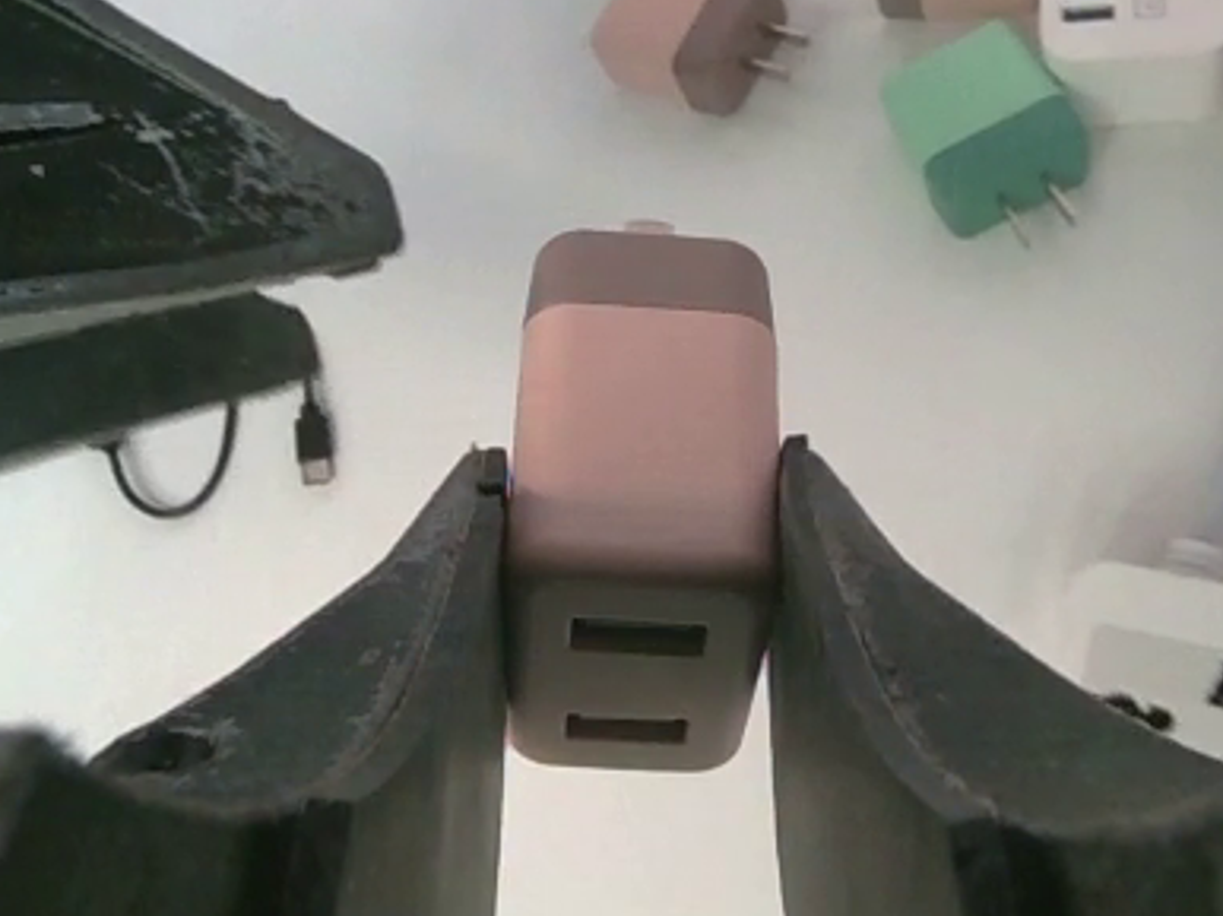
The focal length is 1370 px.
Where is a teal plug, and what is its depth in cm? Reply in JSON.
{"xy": [990, 128], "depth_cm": 35.2}
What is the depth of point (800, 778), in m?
0.11
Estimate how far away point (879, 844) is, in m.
0.07
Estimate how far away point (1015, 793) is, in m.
0.07
